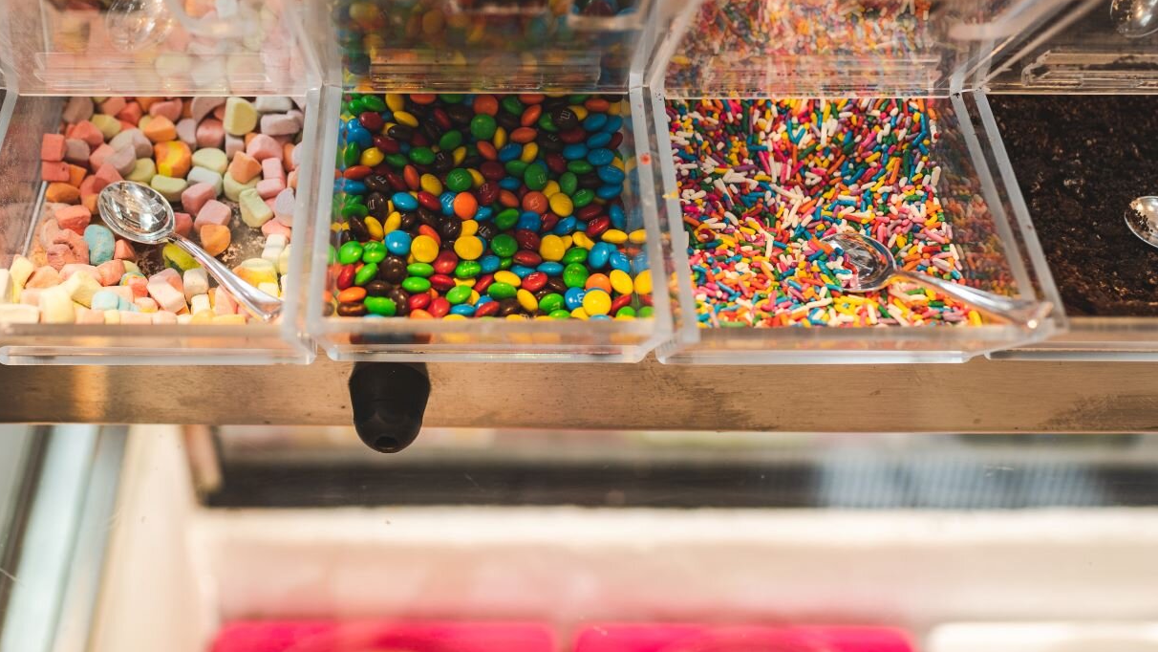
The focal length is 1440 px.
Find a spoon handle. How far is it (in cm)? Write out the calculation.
Pixel: (987, 299)
Edge pixels: (898, 272), (1046, 316)
Apparent size = √((1046 - 898)² + (316 - 272)²) = 154 px
Real size ≈ 6.8 cm
Distance = focal length · real size / apparent size = 1440 · 6.8 / 154 = 63.6 cm
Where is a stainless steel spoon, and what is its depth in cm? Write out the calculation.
Pixel: (888, 269)
Edge pixels: (826, 242), (1041, 319)
Apparent size = √((1041 - 826)² + (319 - 242)²) = 228 px
Real size ≈ 10.7 cm
Distance = focal length · real size / apparent size = 1440 · 10.7 / 228 = 67.6 cm
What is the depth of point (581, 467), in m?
0.764
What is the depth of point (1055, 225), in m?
0.678
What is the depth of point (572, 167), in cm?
68.1
